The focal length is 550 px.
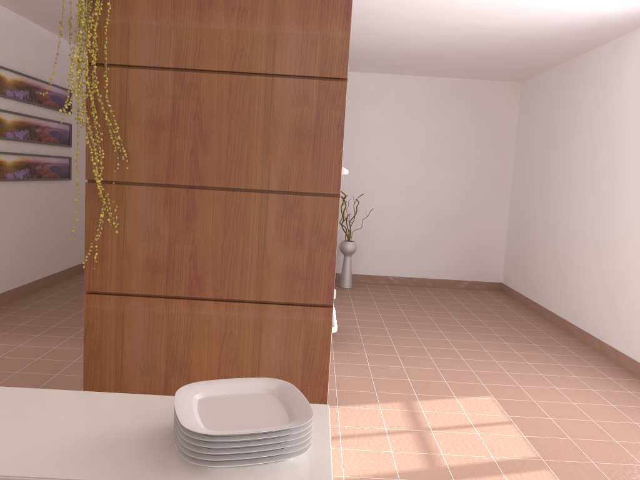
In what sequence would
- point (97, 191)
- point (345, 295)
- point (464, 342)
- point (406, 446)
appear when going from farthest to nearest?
point (345, 295)
point (464, 342)
point (406, 446)
point (97, 191)

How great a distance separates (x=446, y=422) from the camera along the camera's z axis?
2955 millimetres

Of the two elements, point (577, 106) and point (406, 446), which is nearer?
point (406, 446)

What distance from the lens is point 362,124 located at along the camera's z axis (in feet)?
21.6

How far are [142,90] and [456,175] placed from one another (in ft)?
17.2

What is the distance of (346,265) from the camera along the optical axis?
6365 mm

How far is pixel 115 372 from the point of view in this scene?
6.66 ft

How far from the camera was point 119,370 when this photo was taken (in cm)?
203

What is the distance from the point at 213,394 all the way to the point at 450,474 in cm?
178

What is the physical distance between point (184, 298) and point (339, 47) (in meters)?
1.04

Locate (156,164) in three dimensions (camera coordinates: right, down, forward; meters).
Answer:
(-0.57, -0.27, 1.94)

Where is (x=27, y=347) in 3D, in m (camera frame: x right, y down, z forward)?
(-1.97, 0.73, 3.74)

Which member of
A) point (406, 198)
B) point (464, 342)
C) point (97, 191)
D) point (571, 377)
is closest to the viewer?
point (97, 191)

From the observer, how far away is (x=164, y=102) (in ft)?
6.30

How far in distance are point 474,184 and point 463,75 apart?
1.27 m

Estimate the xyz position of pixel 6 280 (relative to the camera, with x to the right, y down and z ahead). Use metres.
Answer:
(-2.75, 0.35, 4.86)

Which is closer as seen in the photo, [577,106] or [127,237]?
[127,237]

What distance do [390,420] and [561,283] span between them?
9.76 ft

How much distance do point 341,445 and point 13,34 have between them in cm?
440

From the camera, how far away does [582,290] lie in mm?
4759

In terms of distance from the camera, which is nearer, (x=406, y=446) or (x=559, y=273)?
(x=406, y=446)

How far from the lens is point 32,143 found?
17.0 feet

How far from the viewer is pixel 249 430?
2.82 feet
